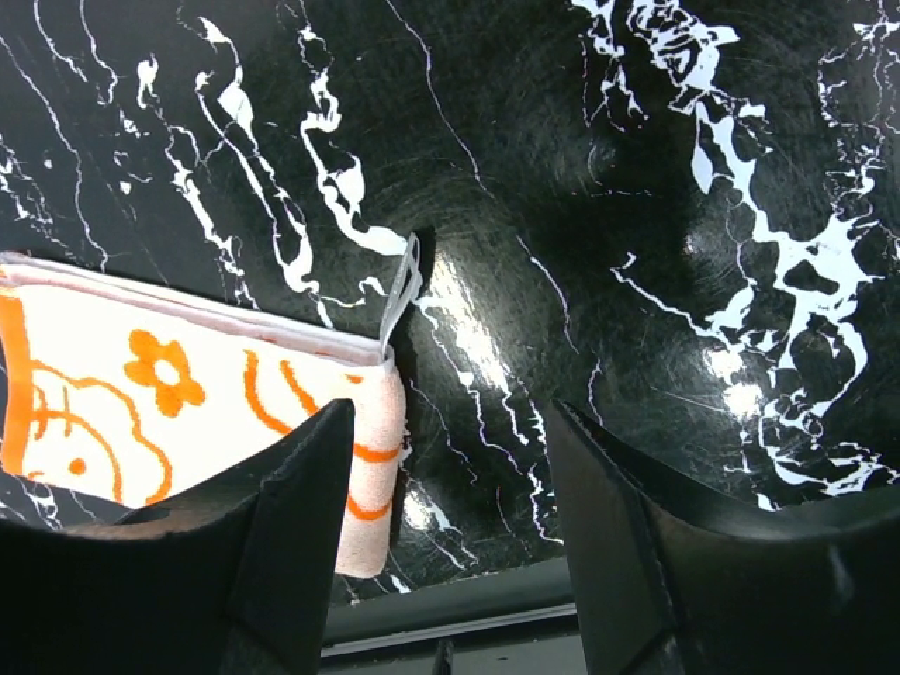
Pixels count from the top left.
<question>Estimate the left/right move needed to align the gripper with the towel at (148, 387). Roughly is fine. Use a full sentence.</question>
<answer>Centering the tool tip on the towel at (148, 387) calls for a sideways translation of 16 cm to the left.</answer>
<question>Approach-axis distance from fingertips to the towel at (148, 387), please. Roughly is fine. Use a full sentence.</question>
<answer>To be level with the towel at (148, 387), the gripper must still advance 9 cm.</answer>
